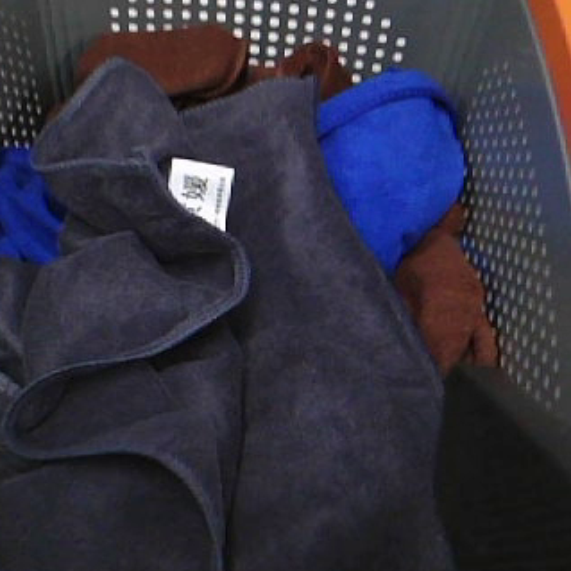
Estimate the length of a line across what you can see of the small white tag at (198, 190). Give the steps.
True span ≈ 2.2 cm
Edges: (195, 216), (203, 163)
Apparent span = √((203 - 195)² + (216 - 163)²) = 54 px
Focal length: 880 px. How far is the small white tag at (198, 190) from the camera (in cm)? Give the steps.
Distance from the camera = focal length · true span / apparent span = 880 · 2.2 / 54 = 35.9 cm
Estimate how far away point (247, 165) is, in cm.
43.6
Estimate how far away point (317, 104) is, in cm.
47.0
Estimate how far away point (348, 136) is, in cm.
44.8
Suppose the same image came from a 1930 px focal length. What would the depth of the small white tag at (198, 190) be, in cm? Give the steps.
Distance from the camera = focal length · true span / apparent span = 1930 · 2.2 / 54 = 78.6 cm
